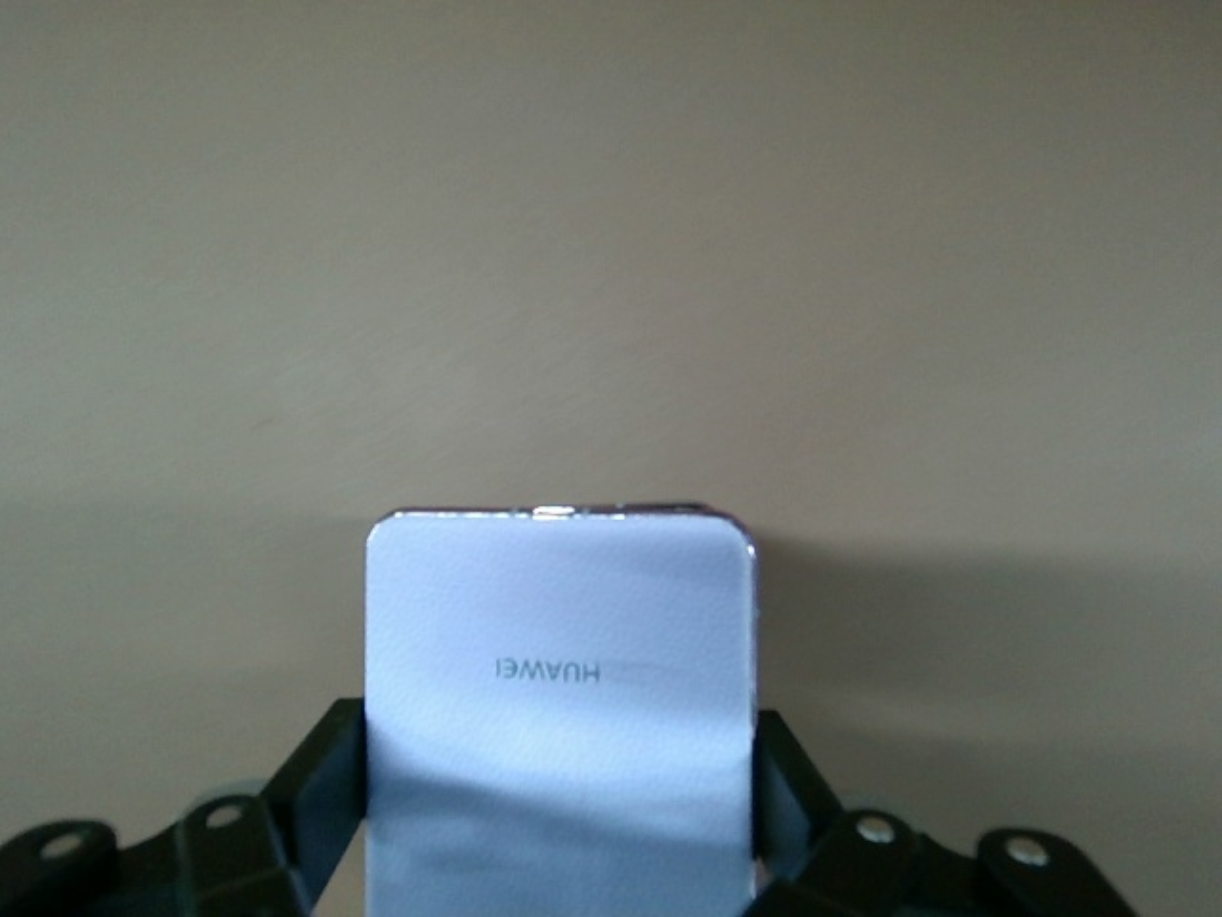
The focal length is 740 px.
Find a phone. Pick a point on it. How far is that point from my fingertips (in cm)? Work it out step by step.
Where the fingertips would meet: pixel (567, 730), depth ~ 16.4 cm
Phone: pixel (562, 650), depth ~ 13.1 cm
Ahead = object depth - fingertip depth = 13.1 - 16.4 = -3.3 cm
Right of the fingertips ~ 0.1 cm
Down from the fingertips ~ -2.6 cm
Total distance = sqrt(ahead**2 + right**2 + down**2) = sqrt((-3.3)**2 + 0.1**2 + (-2.6)**2) = 4.2 cm
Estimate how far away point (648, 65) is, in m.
0.19
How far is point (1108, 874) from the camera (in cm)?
17.8
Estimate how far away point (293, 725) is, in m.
0.19
